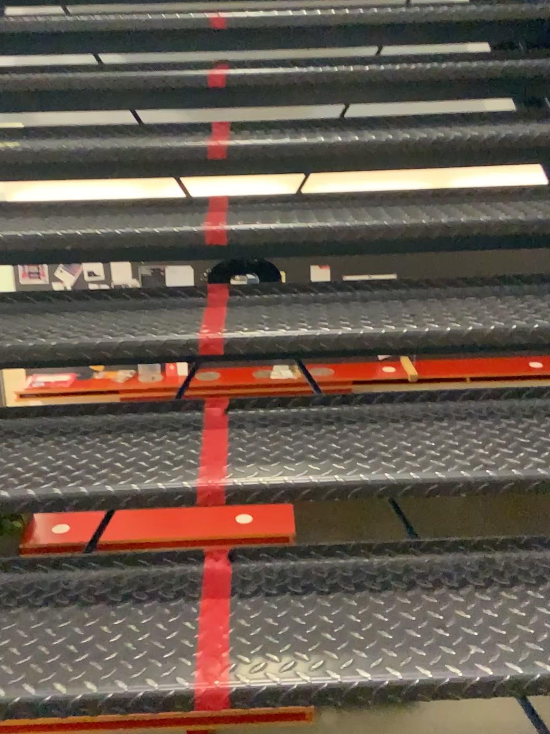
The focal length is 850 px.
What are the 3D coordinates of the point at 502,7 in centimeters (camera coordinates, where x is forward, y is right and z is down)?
(276, 76, -120)

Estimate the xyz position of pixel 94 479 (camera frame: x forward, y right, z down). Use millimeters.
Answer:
(1492, -314, 195)

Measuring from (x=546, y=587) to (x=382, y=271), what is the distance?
86 centimetres

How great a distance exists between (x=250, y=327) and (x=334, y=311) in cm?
19

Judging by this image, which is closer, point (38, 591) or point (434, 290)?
point (38, 591)

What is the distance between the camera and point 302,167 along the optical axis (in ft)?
7.47

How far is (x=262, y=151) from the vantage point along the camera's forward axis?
231cm

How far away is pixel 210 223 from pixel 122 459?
757mm

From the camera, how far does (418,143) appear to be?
2.27 meters

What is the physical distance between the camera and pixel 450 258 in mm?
2040

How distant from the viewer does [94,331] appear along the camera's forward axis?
175cm

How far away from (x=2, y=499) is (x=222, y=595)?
406 millimetres

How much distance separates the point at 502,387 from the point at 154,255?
857mm

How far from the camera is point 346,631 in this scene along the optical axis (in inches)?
52.5

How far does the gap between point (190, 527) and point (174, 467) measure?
112mm

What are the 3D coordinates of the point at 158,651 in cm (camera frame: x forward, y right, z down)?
(130, -17, 42)

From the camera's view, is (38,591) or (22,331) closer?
(38,591)

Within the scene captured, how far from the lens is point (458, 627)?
4.38 feet

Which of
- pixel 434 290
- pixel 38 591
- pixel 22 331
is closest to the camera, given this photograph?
pixel 38 591

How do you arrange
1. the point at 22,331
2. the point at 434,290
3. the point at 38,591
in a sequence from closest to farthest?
1. the point at 38,591
2. the point at 22,331
3. the point at 434,290

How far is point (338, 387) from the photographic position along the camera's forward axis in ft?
5.76

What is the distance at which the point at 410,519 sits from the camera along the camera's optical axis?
59.3 inches
